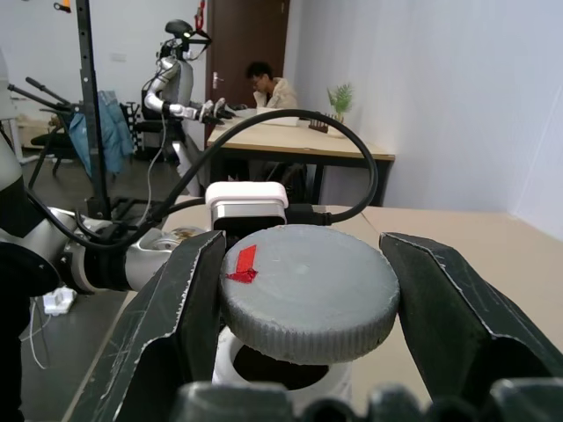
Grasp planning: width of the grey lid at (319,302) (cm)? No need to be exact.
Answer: My estimate is 4 centimetres.
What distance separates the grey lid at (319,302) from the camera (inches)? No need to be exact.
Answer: Roughly 3 inches.
